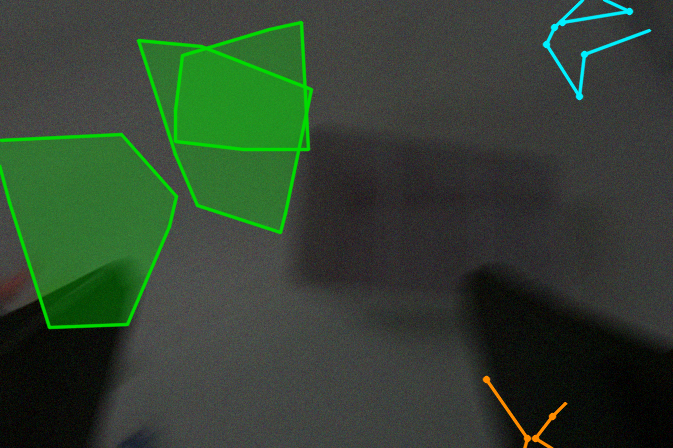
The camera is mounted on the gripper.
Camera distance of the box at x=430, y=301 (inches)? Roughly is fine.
It's roughly 12 inches from the lens.
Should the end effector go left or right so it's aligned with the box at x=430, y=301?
From what I can see, right.
